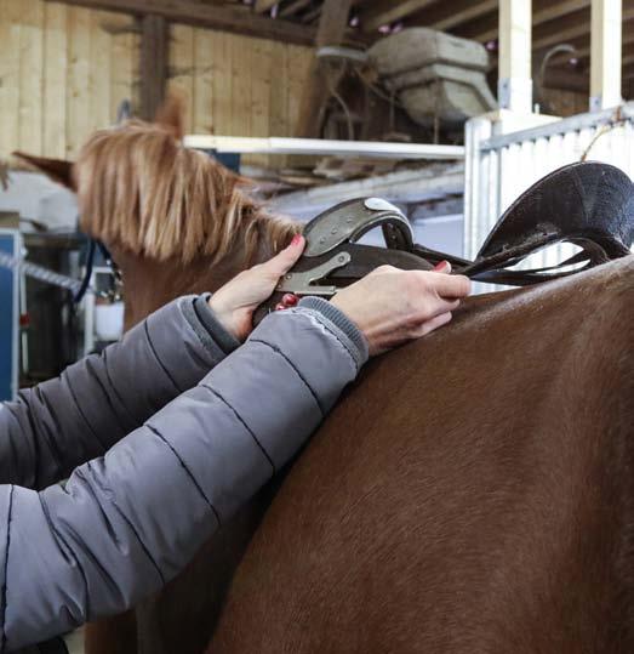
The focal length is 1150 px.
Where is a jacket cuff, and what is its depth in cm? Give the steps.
Location: (338, 324)
Endpoints: (304, 297), (367, 353)
Size in the image = sqrt((367 - 304)^2 + (353 - 297)^2) = 84 px
Physical size: about 9.1 cm
Depth = focal length * physical size / size in the image = 1150 * 9.1 / 84 = 124.6 cm
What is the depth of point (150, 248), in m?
1.666
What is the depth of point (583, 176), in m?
1.320
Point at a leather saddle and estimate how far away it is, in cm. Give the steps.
Location: (510, 242)
Endpoints: (278, 285), (630, 212)
Size in the image = sqrt((630 - 278)^2 + (285 - 212)^2) = 359 px
Physical size: about 42.4 cm
Depth = focal length * physical size / size in the image = 1150 * 42.4 / 359 = 135.8 cm
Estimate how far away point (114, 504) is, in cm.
116.7
